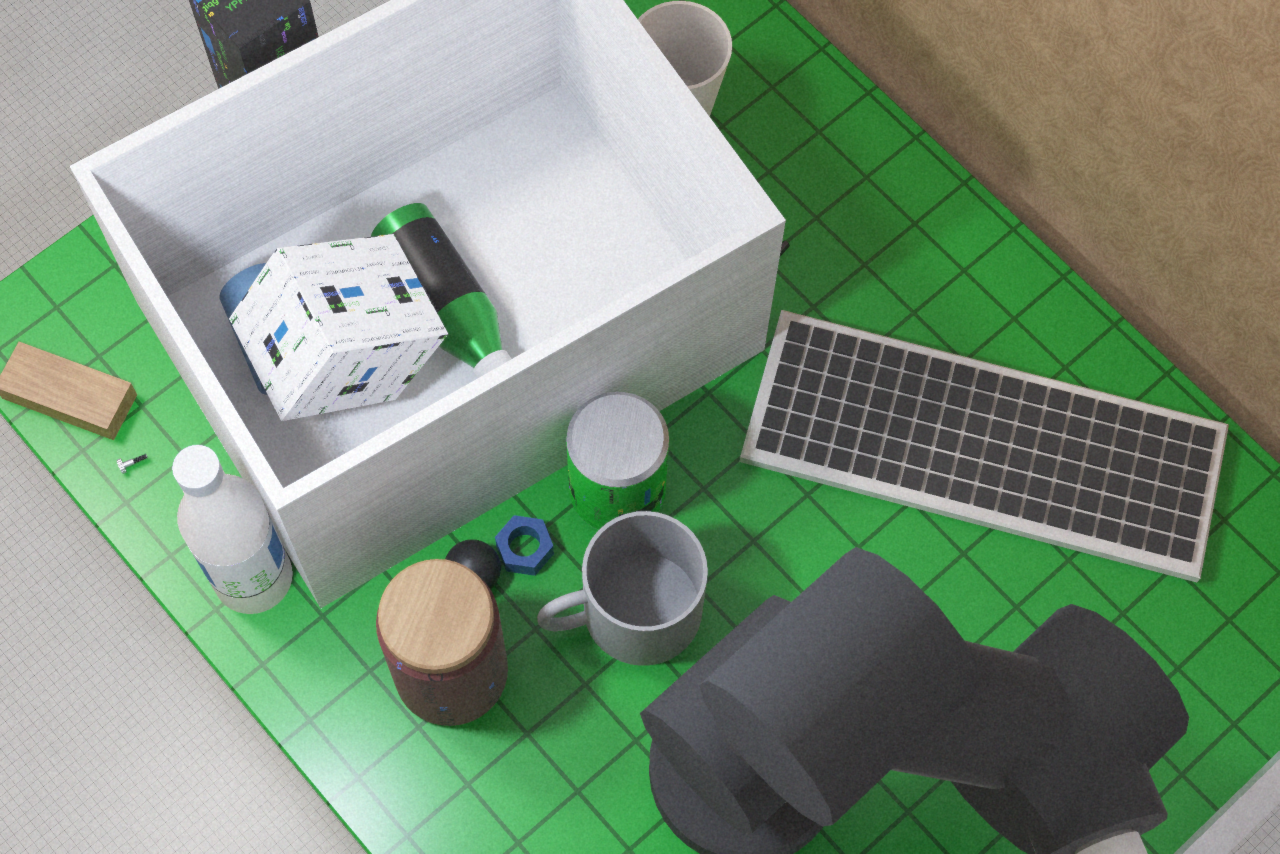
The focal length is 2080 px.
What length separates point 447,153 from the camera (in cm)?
170.5

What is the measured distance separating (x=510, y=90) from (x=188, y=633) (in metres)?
0.51

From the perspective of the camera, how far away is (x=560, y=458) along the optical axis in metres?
1.59

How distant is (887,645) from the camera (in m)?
1.12

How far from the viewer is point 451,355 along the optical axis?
1.64 meters

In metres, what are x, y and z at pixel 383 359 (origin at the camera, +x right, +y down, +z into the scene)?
(-0.185, -0.049, 1.498)

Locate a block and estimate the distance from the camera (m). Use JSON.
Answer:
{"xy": [66, 390], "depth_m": 1.600}

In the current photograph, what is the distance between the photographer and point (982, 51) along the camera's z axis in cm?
162.1

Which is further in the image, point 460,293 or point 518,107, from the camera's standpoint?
point 518,107

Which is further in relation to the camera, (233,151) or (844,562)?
(233,151)

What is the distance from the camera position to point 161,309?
1.41 meters

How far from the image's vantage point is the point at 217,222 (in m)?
1.60

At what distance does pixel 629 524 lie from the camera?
4.952 feet

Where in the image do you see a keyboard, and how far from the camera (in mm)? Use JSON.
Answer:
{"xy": [987, 445], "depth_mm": 1599}

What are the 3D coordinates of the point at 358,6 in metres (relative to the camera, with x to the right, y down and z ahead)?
(-0.354, -0.529, 2.619)

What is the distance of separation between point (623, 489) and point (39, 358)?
47.7 cm

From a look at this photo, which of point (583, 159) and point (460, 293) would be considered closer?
point (460, 293)

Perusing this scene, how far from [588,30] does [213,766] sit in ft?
3.41

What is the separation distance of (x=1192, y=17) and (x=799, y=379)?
1.359ft
